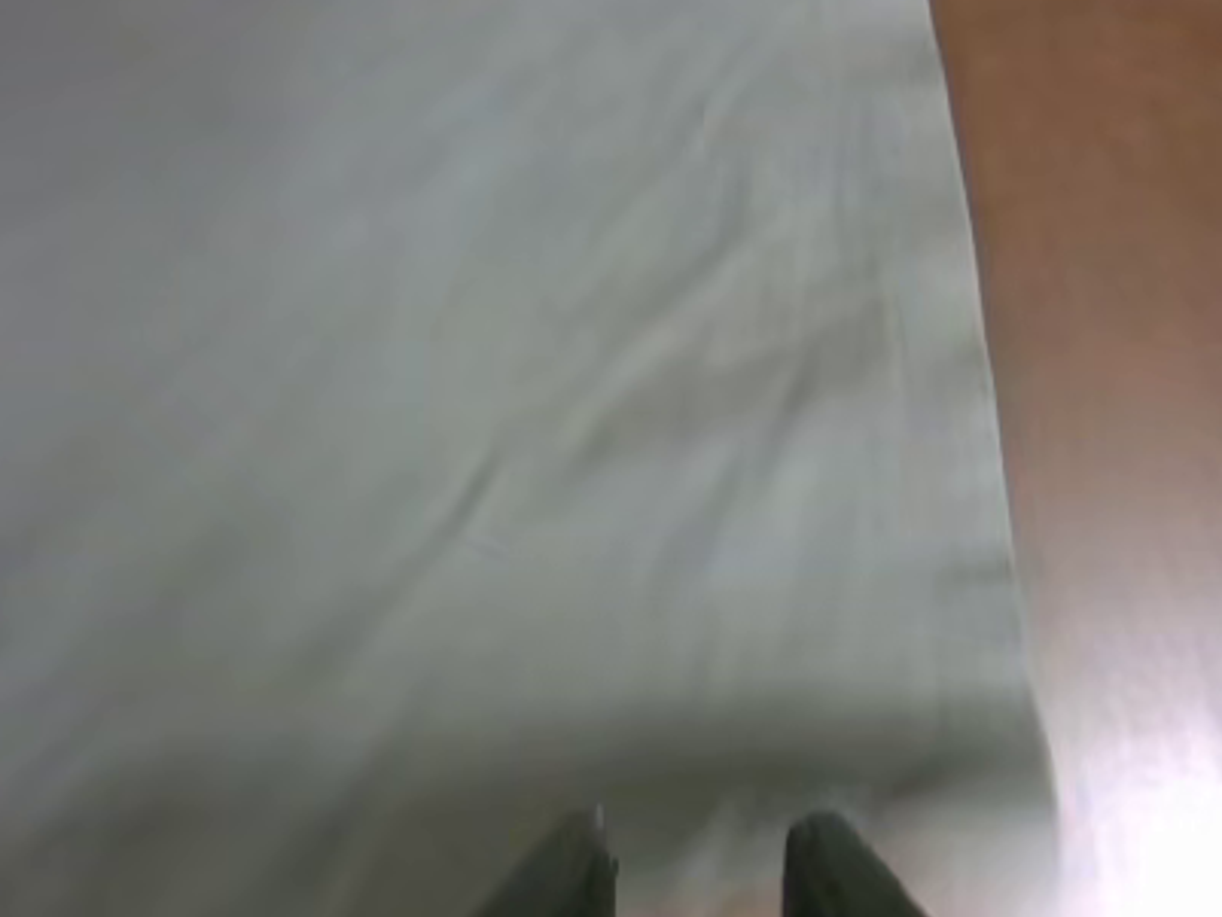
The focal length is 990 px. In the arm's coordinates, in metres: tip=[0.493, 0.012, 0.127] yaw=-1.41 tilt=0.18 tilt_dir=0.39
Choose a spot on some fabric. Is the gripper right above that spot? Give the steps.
Fabric: pixel (370, 479)
Spot straight below the gripper: (723, 495)
Error right in the picture: about -0.084 m
Error up in the picture: about 0.001 m
Picture right, in the arm's axes = (cos(yaw), sin(yaw)) = (cos(-1.41), sin(-1.41)) = (0.160, -0.987)
Picture up, in the arm's axes = (-sin(yaw), cos(yaw)) = (0.987, 0.160)
Move = error right * picture right + error up * picture up = -0.084 * (0.160, -0.987) + 0.001 * (0.987, 0.160) = (-0.012, 0.083) m
New position = tip + move = (0.493, 0.012) + (-0.012, 0.083) = (0.481, 0.095) m
Distance to move = sqrt((-0.012)^2 + 0.083^2) = 0.084 m
Lined up (within 0.02 m)? 0.084 >= 0.02, so no
